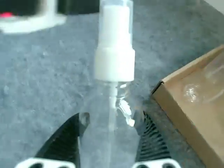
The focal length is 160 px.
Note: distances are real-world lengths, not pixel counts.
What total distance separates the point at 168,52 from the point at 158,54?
20mm

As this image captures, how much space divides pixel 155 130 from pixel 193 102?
0.562ft

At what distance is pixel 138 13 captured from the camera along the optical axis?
32.2cm

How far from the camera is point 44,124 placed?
0.643ft

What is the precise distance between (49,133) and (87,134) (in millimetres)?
119

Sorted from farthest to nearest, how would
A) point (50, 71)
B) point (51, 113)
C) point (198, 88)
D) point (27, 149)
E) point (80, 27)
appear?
1. point (80, 27)
2. point (198, 88)
3. point (50, 71)
4. point (51, 113)
5. point (27, 149)

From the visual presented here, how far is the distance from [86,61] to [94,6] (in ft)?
0.394

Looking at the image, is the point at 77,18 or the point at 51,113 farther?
the point at 77,18

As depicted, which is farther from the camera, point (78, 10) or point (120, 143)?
point (78, 10)

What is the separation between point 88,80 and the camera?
0.765 ft

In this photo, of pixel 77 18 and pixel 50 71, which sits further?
pixel 77 18

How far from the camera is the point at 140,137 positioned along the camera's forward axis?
0.095 meters

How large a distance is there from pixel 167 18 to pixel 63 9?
0.873ft

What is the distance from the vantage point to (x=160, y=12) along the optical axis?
0.334 meters

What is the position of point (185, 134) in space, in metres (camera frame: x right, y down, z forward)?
(0.090, 0.066, 0.206)

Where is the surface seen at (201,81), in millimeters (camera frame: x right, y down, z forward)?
(140, -3, 260)

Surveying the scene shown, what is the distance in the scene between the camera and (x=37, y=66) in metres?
0.232

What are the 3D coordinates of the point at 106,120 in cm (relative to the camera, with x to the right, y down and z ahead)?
(-0.6, 2.1, 9.0)

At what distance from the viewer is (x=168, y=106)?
21.1 cm

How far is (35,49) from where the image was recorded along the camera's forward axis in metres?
0.246

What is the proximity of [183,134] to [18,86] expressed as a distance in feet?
0.754

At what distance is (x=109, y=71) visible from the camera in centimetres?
8.8

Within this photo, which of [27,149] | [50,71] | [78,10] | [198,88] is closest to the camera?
[78,10]
